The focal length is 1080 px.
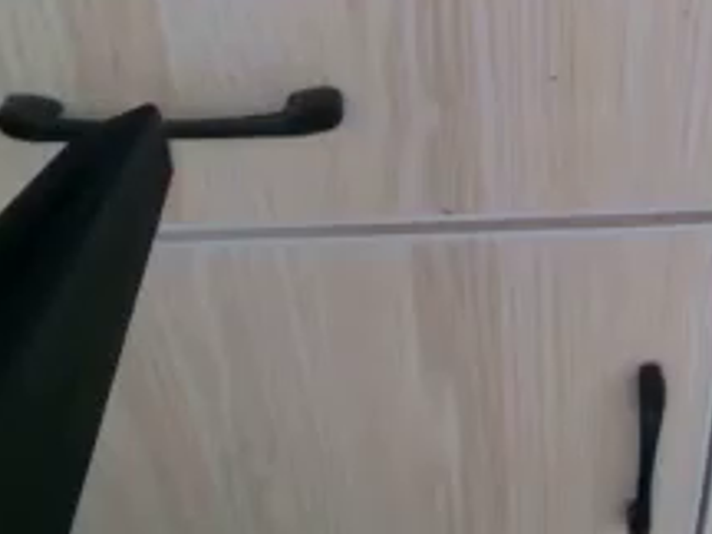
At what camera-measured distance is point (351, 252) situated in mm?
479

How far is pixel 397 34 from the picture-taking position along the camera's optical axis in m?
0.393

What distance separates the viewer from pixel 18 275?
0.320 ft

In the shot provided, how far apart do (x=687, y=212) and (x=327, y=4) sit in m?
0.181

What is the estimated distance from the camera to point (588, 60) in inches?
15.56

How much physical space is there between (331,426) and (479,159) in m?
0.199

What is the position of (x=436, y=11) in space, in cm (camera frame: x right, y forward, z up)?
(3.0, 38.5, 9.3)

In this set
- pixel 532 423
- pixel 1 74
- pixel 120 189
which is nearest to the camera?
pixel 120 189

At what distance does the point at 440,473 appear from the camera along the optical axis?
1.986 feet

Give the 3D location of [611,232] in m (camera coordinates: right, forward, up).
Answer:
(0.113, 0.462, 0.015)

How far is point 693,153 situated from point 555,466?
0.770 feet

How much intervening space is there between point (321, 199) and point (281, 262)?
4.4 cm

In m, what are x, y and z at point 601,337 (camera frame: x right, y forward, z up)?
(0.121, 0.516, -0.034)

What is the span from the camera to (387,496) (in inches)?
24.52

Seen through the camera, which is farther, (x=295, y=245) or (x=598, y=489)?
(x=598, y=489)

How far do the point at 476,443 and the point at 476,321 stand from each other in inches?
4.02

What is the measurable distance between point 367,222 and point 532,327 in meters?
0.104

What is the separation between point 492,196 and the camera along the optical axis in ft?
1.472

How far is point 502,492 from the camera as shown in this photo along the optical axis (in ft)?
2.024

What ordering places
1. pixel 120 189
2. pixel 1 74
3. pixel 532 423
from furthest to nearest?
pixel 532 423 > pixel 1 74 > pixel 120 189

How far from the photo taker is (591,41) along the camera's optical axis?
15.27 inches

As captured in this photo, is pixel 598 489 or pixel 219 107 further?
pixel 598 489
